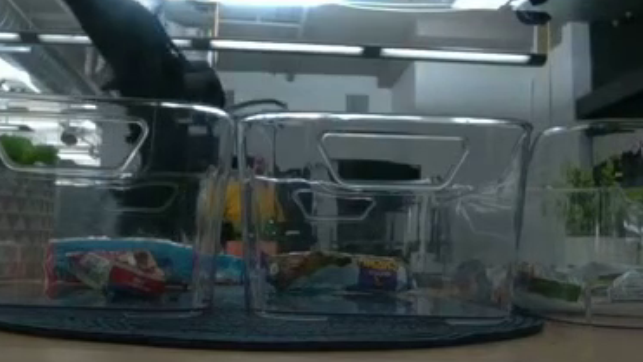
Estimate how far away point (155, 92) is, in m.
0.655
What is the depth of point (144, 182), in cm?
58.6
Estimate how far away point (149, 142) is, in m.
0.652
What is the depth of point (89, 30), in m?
0.648
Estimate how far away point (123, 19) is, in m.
0.628
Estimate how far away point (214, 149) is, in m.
0.636
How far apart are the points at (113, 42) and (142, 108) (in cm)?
8.0
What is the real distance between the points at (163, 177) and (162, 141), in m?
0.067
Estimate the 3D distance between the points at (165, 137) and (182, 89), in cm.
7.9
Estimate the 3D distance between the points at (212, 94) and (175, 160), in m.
0.121
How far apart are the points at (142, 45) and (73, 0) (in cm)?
8.6
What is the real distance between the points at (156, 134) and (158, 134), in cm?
0.2
